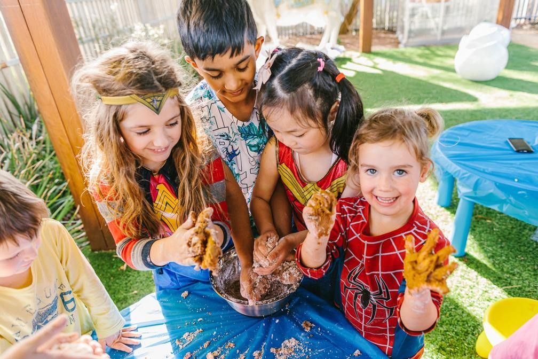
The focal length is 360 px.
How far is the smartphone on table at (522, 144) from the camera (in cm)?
279.3
